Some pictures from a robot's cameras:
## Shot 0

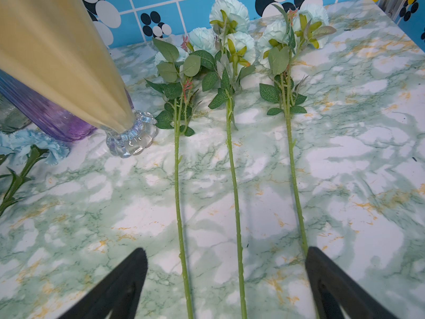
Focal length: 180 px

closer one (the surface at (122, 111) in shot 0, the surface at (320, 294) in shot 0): surface at (320, 294) in shot 0
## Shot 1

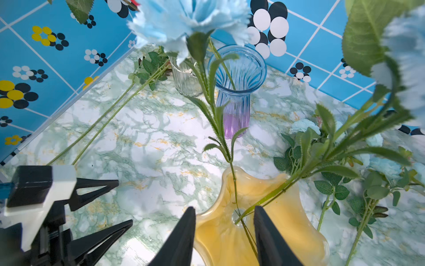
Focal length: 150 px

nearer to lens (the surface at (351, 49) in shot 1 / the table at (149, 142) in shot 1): surface at (351, 49) in shot 1
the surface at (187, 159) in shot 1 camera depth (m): 0.41
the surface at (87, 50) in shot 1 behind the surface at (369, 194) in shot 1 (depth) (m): 0.13
